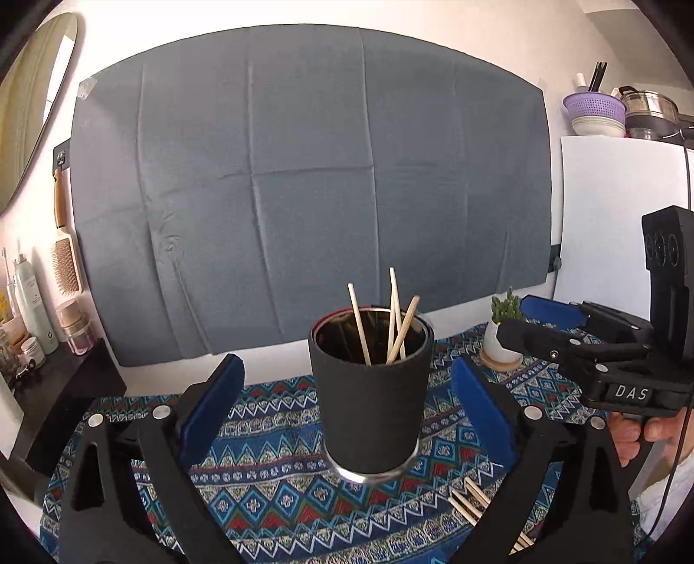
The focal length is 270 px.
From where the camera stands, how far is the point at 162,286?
1.284 ft

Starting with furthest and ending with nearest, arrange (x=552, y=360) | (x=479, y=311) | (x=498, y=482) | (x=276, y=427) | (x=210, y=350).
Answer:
1. (x=479, y=311)
2. (x=210, y=350)
3. (x=276, y=427)
4. (x=498, y=482)
5. (x=552, y=360)

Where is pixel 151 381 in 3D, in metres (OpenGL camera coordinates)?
(-0.413, -0.211, -0.428)

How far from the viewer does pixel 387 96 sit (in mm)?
400

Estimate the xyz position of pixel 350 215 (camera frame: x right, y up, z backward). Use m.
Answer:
(0.007, 0.114, -0.449)

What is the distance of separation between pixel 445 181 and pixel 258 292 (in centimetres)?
41.3

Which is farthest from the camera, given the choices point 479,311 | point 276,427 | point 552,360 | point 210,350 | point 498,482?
point 479,311

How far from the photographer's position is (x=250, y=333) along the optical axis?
0.466 m

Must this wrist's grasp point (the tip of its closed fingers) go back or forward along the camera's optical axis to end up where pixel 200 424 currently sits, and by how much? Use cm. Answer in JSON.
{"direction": "back", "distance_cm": 6.1}

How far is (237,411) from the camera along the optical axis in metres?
0.329

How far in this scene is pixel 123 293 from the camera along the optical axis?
0.369 m

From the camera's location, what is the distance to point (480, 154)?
1.598ft

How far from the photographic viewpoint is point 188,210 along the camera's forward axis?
368 mm

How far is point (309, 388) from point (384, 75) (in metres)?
0.557

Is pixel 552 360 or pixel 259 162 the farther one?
pixel 259 162

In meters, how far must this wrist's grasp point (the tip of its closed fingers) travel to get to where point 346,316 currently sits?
0.132

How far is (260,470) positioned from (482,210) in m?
0.623

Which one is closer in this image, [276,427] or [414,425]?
[414,425]

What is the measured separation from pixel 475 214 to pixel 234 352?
572mm

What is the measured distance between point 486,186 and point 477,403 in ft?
1.865

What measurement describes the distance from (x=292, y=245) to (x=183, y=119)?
296mm

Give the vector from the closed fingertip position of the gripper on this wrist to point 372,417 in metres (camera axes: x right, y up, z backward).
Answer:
(0.021, -0.073, -0.062)

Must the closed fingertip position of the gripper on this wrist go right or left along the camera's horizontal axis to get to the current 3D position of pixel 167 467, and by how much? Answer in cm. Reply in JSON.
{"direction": "left", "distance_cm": 4.5}

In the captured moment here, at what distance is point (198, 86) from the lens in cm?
30.4

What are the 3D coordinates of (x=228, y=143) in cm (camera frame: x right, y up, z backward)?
(-18.7, 22.1, -35.5)

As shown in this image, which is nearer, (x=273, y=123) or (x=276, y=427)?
(x=276, y=427)

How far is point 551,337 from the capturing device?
113 mm
